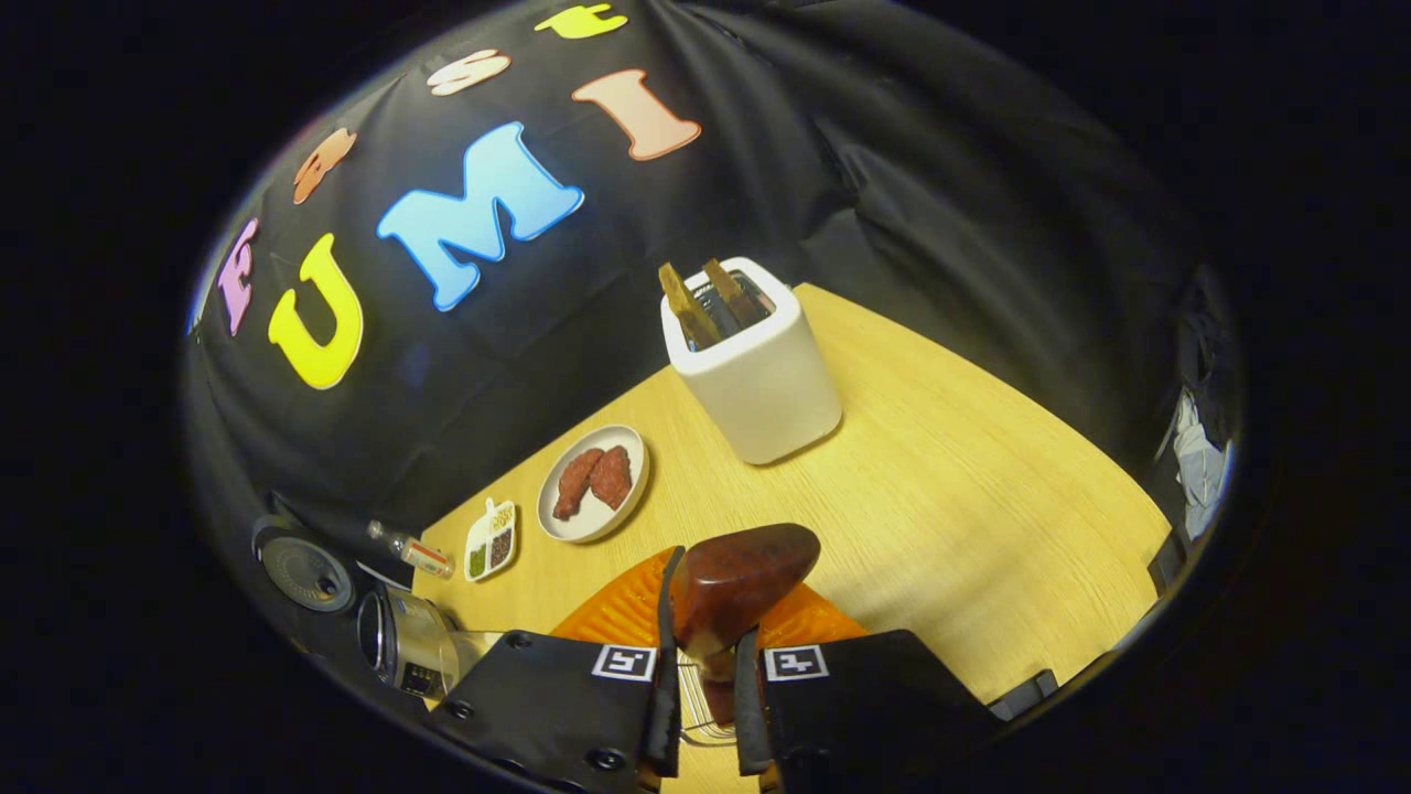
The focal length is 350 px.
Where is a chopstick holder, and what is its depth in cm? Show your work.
Position in the image: (761, 381)
Opposite edges: (690, 391), (811, 328)
Span in the image = √((811 - 690)² + (391 - 328)²) = 136 px
Real span ≈ 11.8 cm
Depth = focal length × real span / span in the image = 350 × 11.8 / 136 = 30.4 cm
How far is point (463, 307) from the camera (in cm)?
55.6
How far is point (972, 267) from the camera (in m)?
0.519
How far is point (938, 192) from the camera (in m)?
0.462
